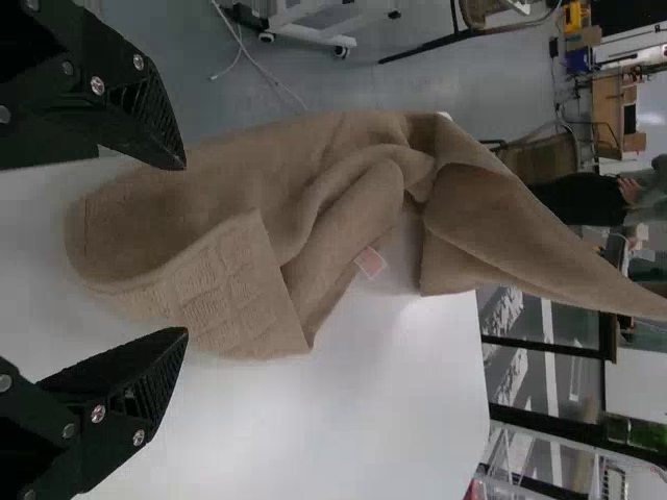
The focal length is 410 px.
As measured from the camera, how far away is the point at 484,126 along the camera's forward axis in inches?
127.20

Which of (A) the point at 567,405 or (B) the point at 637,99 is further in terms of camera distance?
(A) the point at 567,405

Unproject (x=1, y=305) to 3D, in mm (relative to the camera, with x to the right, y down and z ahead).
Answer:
(-159, 28, 192)

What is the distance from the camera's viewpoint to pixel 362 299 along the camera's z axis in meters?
0.432

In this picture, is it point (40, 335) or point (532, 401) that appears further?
point (532, 401)

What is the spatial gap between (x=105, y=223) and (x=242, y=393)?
158mm

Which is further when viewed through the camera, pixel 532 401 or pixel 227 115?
pixel 532 401

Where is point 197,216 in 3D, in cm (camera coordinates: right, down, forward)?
(-9.2, -2.1, 26.9)

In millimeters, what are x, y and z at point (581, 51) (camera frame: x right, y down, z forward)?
(3224, -2614, 5399)

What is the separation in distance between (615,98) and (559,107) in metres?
0.738

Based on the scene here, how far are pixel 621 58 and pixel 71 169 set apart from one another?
6719 millimetres

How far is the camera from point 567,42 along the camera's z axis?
5.190m

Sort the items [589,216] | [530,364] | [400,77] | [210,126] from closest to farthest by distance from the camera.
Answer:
[210,126] < [589,216] < [400,77] < [530,364]

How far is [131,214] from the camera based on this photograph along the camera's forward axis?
0.240 metres

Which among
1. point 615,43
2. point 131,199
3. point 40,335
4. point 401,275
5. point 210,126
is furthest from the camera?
point 615,43

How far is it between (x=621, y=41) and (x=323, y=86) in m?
5.437

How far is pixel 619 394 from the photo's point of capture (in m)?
9.626

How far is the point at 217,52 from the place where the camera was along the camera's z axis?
4.090 feet

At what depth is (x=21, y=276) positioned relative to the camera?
7.79 inches

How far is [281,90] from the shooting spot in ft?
4.838

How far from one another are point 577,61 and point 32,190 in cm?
673.7

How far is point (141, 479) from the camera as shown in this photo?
0.811 ft

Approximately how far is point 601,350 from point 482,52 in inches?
96.98
